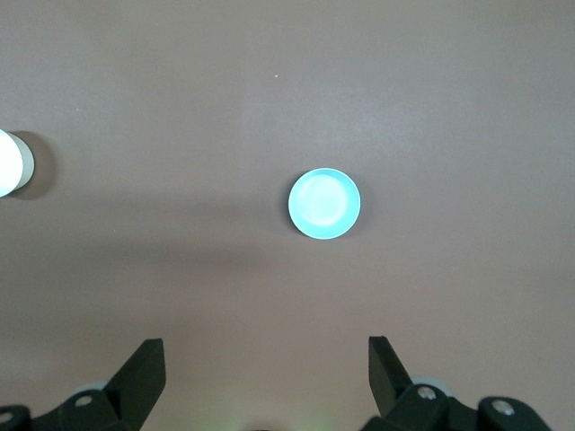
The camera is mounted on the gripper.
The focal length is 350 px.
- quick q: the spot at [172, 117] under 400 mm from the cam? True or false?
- False.
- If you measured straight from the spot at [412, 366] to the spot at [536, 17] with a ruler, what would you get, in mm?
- Roughly 654 mm.
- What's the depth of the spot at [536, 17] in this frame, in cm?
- Roughly 56.8 cm.
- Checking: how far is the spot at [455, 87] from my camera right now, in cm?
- Roughly 58.7 cm.
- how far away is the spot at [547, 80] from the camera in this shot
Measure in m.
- Roughly 0.585 m.
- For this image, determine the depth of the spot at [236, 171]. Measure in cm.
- Roughly 61.0 cm.
